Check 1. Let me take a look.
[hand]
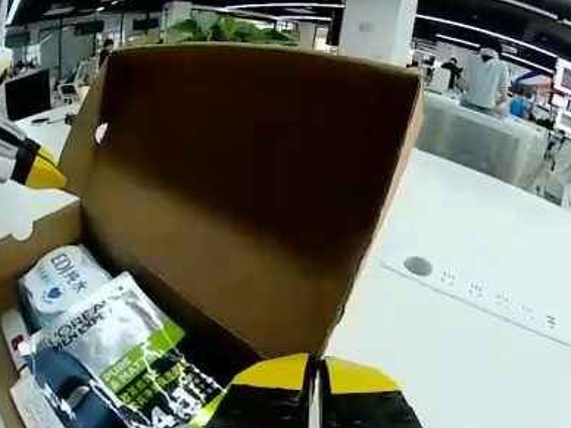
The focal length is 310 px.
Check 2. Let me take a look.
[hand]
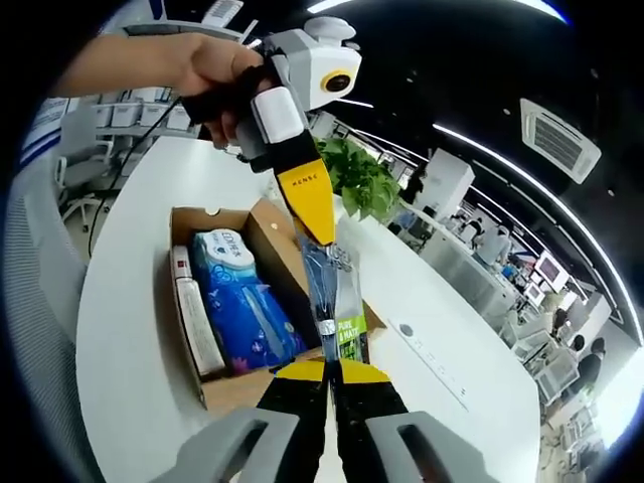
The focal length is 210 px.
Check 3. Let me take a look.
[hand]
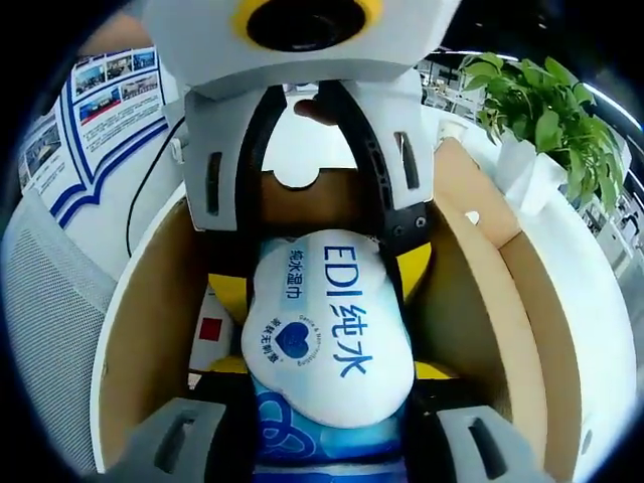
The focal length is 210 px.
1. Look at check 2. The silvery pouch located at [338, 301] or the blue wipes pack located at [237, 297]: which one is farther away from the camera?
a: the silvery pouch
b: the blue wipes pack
b: the blue wipes pack
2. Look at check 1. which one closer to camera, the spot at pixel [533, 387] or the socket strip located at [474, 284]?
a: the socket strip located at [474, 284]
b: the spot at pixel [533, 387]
b: the spot at pixel [533, 387]
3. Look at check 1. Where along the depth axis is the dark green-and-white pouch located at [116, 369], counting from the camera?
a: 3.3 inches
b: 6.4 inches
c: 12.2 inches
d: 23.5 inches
b: 6.4 inches
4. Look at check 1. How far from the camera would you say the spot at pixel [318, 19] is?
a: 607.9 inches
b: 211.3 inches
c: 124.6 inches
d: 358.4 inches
b: 211.3 inches
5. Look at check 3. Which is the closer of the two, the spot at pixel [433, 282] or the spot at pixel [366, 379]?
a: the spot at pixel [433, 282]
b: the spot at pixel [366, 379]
b: the spot at pixel [366, 379]
